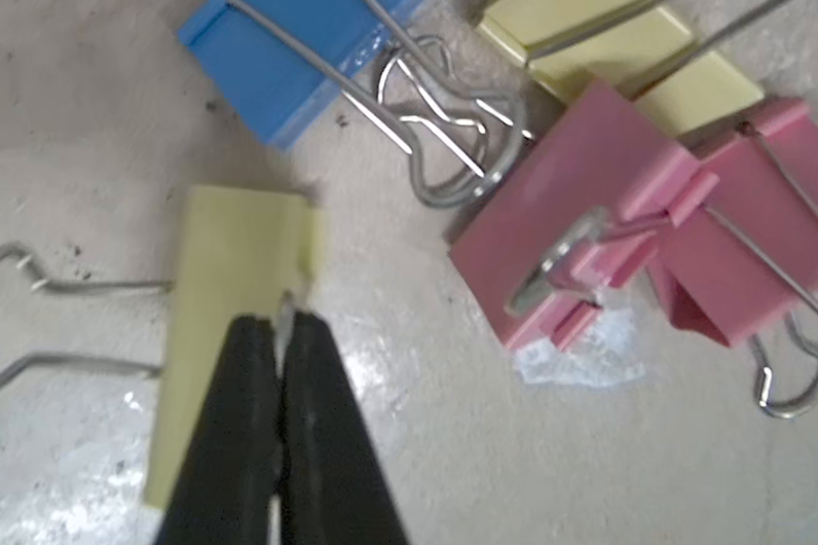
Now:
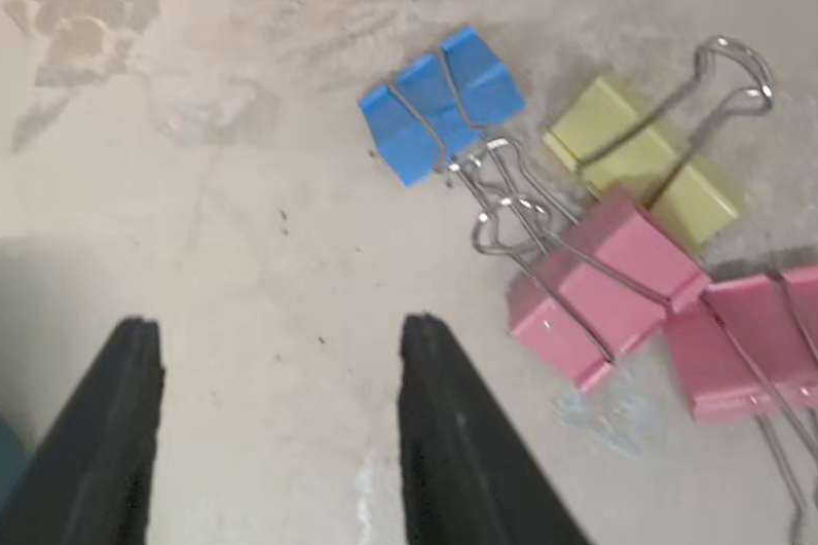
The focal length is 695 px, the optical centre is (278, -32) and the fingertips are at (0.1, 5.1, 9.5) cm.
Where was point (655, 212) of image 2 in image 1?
[641, 103]
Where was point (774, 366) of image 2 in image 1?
[804, 268]
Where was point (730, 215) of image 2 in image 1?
[751, 96]
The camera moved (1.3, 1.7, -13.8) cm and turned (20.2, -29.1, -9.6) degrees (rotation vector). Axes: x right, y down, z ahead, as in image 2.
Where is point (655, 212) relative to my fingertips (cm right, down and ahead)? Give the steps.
Same point in image 1: (641, 103)
Lens distortion: small
With the camera's turn undone = (641, 103) rotated by (-20.2, 29.1, 9.6) degrees = (1464, 788)
Shift in x = 1464 − 655 = 809 px
Pixels from centre = 1464 − 278 = 1186 px
Depth = (focal length × move right − pixels from centre × move ahead) ÷ shift = (695 × 1.3 − 1186 × (-13.8)) ÷ 809 = (903.5 − (-16366.8)) ÷ 809 = 17270.3 ÷ 809 = 21.3 cm
Right of the camera ≈ 11.5 cm
Down from the camera ≈ 7.0 cm
Offset = (right, down, depth) − fingertips = (11.5, 7.0, 21.3) − (0.1, 5.1, 9.5) = (11.4, 1.9, 11.8) cm
Is that point where the fingertips would close? no
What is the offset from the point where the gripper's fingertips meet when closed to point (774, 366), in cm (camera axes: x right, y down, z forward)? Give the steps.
Same point in image 1: (804, 268)
Lens distortion: small
With the camera's turn undone = (804, 268) rotated by (-20.2, 29.1, 9.6) degrees = (2498, 1808)
Shift in x = 2498 − 774 = 1724 px
Pixels from centre = 2498 − 278 = 2220 px
Depth = (focal length × move right − pixels from centre × move ahead) ÷ shift = (695 × 1.3 − 2220 × (-13.8)) ÷ 1724 = (903.5 − (-30636)) ÷ 1724 = 31539.5 ÷ 1724 = 18.3 cm
Right of the camera ≈ 13.1 cm
Down from the camera ≈ 9.8 cm
Offset = (right, down, depth) − fingertips = (13.1, 9.8, 18.3) − (0.1, 5.1, 9.5) = (13.0, 4.7, 8.8) cm
Is that point where the fingertips would close? no
